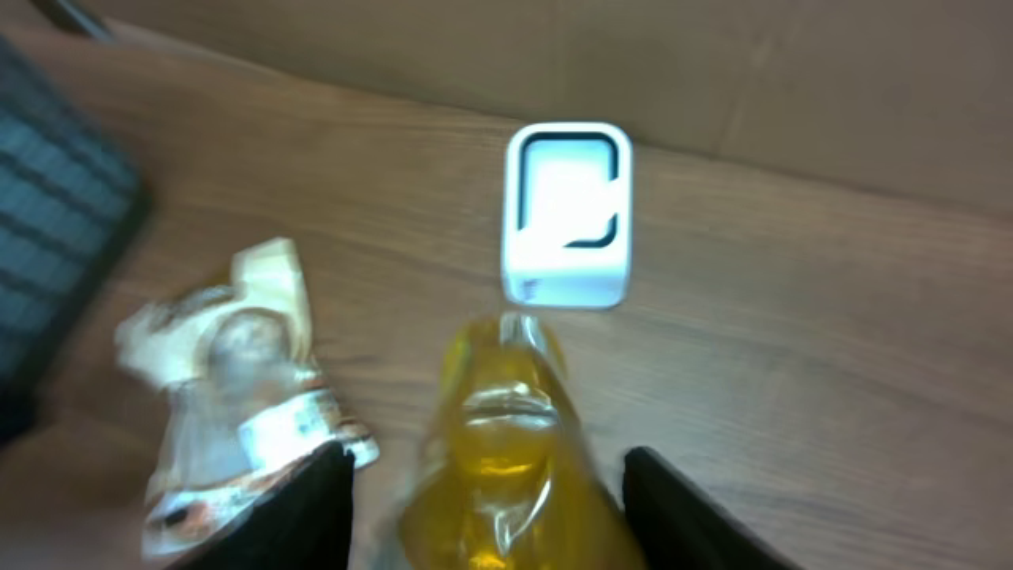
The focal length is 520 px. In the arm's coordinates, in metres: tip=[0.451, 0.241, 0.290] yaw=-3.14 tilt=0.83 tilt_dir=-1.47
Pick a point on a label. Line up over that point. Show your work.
Label: pixel (287, 429)
Where the gripper would land: (545, 492)
Gap right in the picture ≈ -0.181 m
Gap up in the picture ≈ 0.038 m
Picture right, in the arm's axes = (cos(yaw), sin(yaw)) = (cos(-3.14), sin(-3.14)) = (-1.000, -0.002)
Picture up, in the arm's axes = (-sin(yaw), cos(yaw)) = (0.002, -1.000)
Move = gap right × picture right + gap up × picture up = -0.181 × (-1.000, -0.002) + 0.038 × (0.002, -1.000) = (0.181, -0.038) m
New position = tip + move = (0.451, 0.241) + (0.181, -0.038) = (0.632, 0.203) m
Distance to move = √(0.181² + (-0.038)²) = 0.185 m
Lined up to begin with (within 0.02 m)? 0.185 ≥ 0.02, so no
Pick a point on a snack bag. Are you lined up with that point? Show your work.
Snack bag: pixel (212, 342)
Where the gripper would land: (545, 492)
Gap right in the picture ≈ -0.254 m
Gap up in the picture ≈ 0.103 m
Picture right, in the arm's axes = (cos(yaw), sin(yaw)) = (cos(-3.14), sin(-3.14)) = (-1.000, -0.002)
Picture up, in the arm's axes = (-sin(yaw), cos(yaw)) = (0.002, -1.000)
Move = gap right × picture right + gap up × picture up = -0.254 × (-1.000, -0.002) + 0.103 × (0.002, -1.000) = (0.254, -0.102) m
New position = tip + move = (0.451, 0.241) + (0.254, -0.102) = (0.705, 0.139) m
Distance to move = √(0.254² + (-0.102)²) = 0.274 m
Lined up (within 0.02 m)? 0.274 ≥ 0.02, so no
